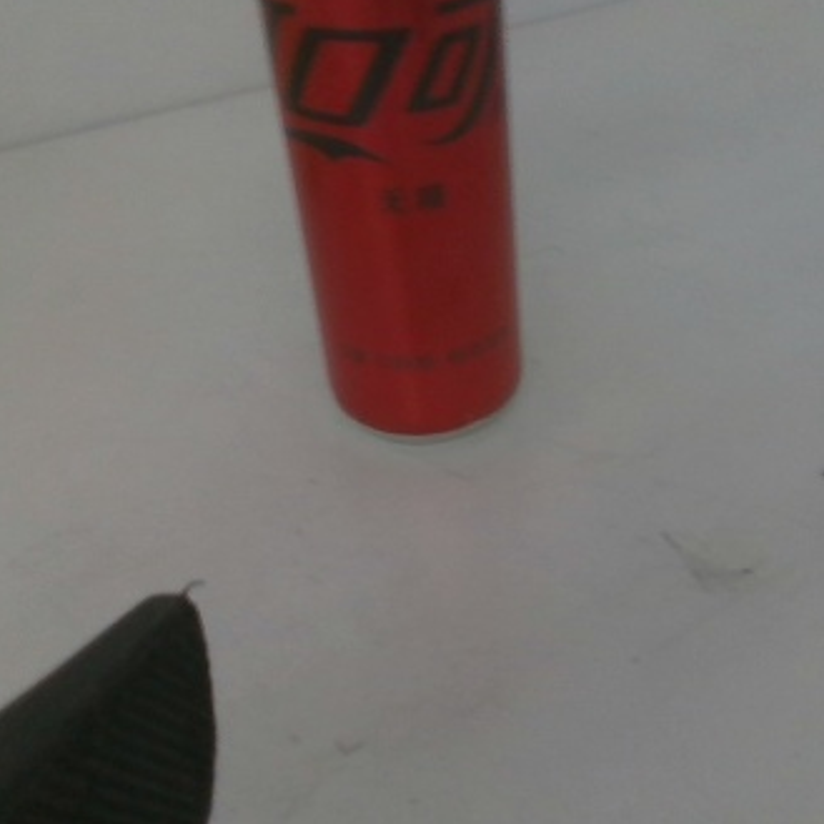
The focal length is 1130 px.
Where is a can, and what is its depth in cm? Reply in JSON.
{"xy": [394, 204], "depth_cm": 27.2}
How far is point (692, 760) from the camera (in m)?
0.24
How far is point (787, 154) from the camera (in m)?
0.47
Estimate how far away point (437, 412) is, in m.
0.32
